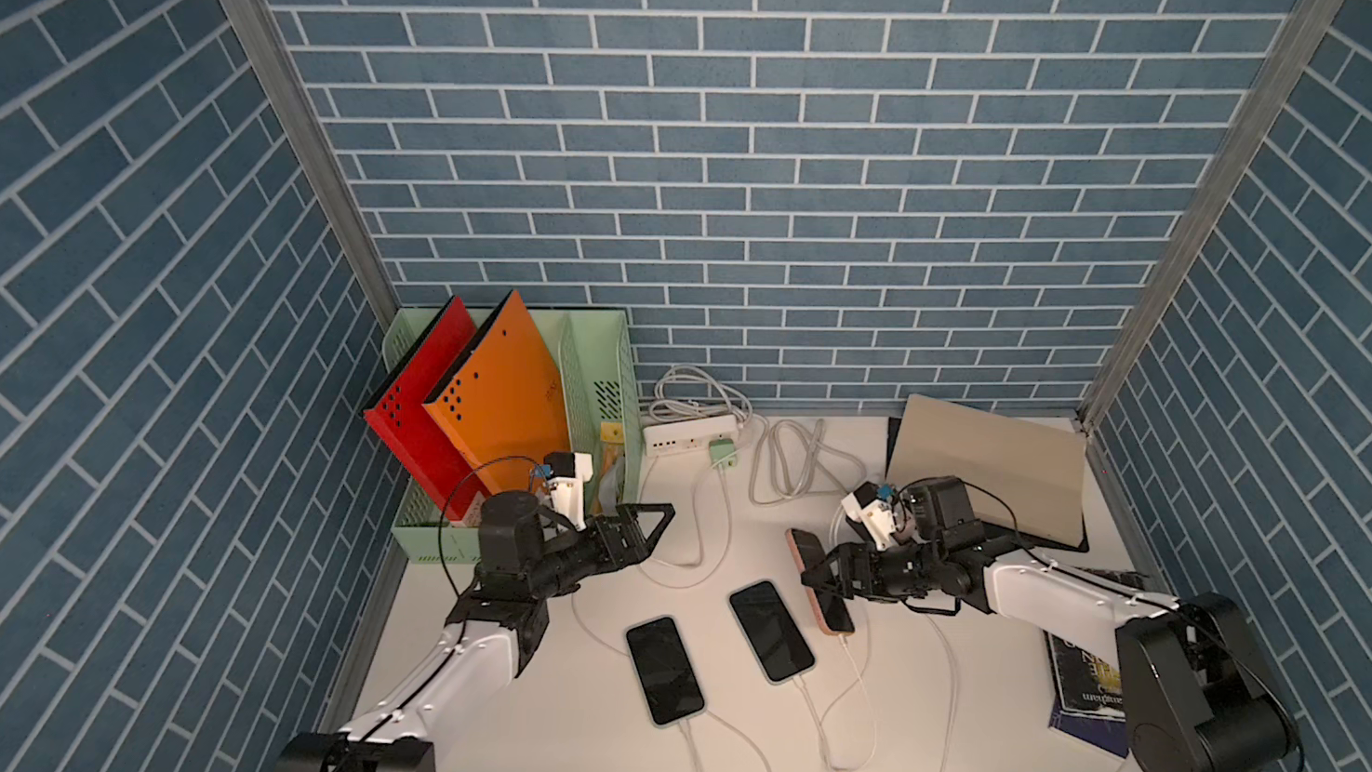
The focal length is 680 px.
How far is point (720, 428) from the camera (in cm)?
116.1
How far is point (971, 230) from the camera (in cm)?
99.2
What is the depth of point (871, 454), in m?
1.179
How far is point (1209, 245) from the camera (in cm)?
97.7
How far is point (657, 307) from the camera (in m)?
1.105
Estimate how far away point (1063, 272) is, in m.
1.053
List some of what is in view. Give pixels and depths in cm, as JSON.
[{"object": "middle phone green case", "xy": [757, 606], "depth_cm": 99.8}, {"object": "white power strip", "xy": [686, 442], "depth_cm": 114.8}, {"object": "green plastic file basket", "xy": [592, 353], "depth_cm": 104.0}, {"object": "orange file folder", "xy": [499, 414], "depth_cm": 98.9}, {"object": "red file folder", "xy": [399, 409], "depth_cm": 84.4}]
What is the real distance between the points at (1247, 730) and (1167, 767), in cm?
6.0
